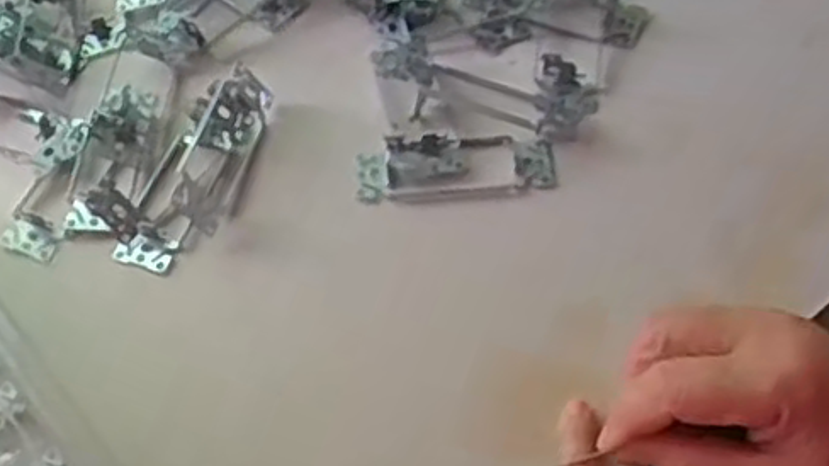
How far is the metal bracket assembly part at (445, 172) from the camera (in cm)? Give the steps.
Edge pixels: (356, 171), (556, 162)
Physical size ≈ 10.9 cm
Size in the image = sqrt((556 - 356)^2 + (171 - 162)^2) = 200 px
Focal length ≈ 1060 px
Depth = focal length * physical size / size in the image = 1060 * 10.9 / 200 = 57.8 cm
